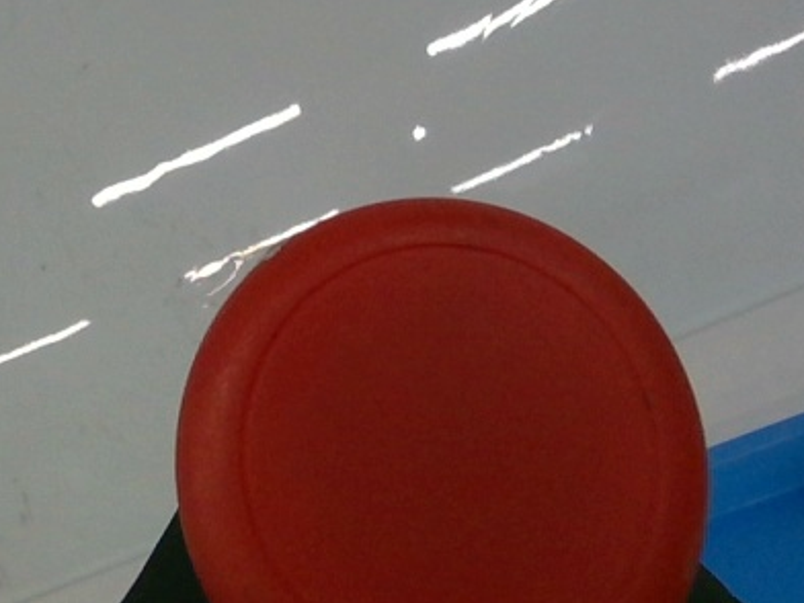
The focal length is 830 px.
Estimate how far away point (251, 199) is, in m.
0.643
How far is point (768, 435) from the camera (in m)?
0.472
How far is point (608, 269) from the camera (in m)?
0.066
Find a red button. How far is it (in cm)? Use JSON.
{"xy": [444, 454], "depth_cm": 5.9}
